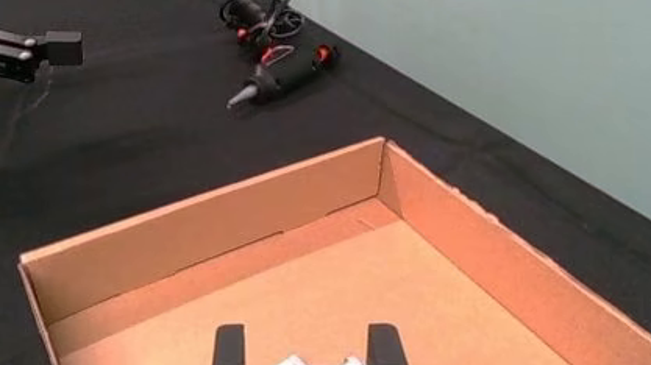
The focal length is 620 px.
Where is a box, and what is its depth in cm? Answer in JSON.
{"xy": [336, 242], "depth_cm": 33.3}
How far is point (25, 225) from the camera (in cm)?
34.2
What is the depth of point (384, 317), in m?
0.290
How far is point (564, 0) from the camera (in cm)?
66.9
